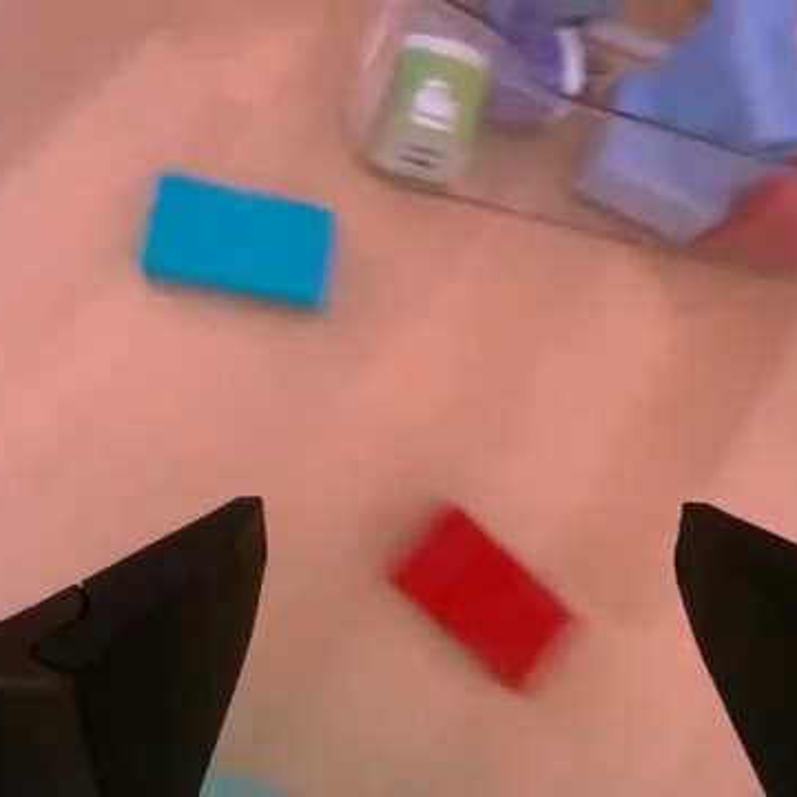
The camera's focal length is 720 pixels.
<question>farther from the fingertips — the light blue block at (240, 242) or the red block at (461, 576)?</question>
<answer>light blue block</answer>
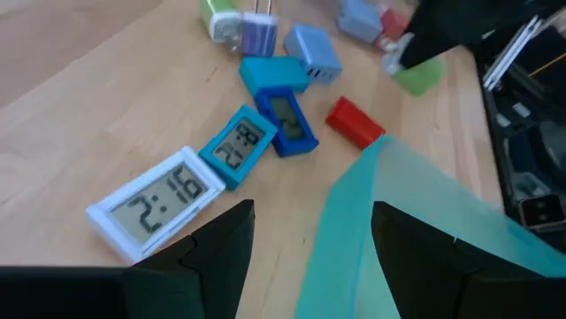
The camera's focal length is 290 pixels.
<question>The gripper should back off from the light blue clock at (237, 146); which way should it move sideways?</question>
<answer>right</answer>
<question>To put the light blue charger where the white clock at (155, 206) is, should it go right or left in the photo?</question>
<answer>left</answer>
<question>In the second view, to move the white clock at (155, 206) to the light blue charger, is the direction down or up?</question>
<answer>up</answer>
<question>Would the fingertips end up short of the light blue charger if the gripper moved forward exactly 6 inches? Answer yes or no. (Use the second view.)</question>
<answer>Yes.</answer>
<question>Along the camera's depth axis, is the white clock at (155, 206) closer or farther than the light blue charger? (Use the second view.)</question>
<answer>closer</answer>
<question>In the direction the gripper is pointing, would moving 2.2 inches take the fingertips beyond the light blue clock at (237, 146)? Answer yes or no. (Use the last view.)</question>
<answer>No.</answer>
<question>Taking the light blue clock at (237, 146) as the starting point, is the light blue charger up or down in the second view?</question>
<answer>up</answer>
